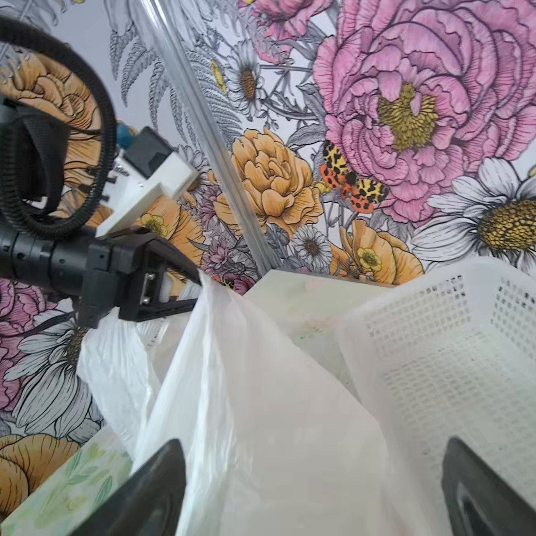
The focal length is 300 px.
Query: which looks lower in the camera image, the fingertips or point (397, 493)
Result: Point (397, 493).
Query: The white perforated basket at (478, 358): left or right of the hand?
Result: Right.
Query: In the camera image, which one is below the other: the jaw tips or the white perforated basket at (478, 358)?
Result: The jaw tips.
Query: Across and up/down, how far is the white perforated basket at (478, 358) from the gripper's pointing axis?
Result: Right: 25 cm, down: 20 cm.
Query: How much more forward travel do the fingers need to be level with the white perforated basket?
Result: 29 cm.
